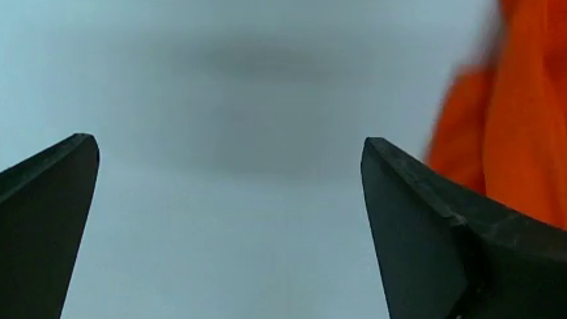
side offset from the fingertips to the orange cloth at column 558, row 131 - 16.7 cm right
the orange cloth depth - 26.4 cm
